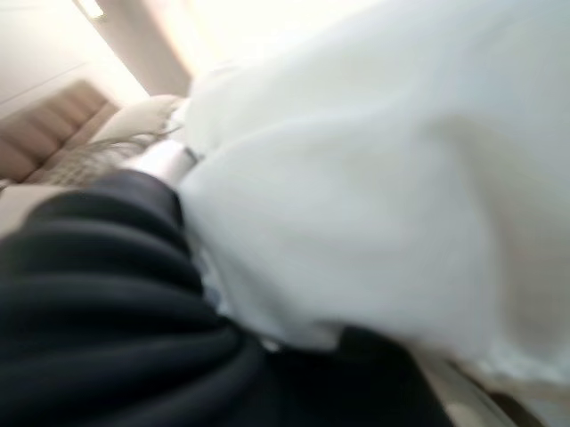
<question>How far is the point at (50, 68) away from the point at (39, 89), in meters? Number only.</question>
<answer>0.24</answer>
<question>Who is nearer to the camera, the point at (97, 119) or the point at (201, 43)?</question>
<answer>point at (97, 119)</answer>
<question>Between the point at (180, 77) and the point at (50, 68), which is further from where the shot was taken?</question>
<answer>point at (180, 77)</answer>
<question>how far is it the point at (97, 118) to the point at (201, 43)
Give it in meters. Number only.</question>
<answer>1.42</answer>
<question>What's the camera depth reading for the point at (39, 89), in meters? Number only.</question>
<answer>1.41</answer>
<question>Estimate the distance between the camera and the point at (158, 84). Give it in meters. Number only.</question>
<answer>2.49</answer>
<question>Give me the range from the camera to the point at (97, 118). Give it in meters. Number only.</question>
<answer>1.47</answer>
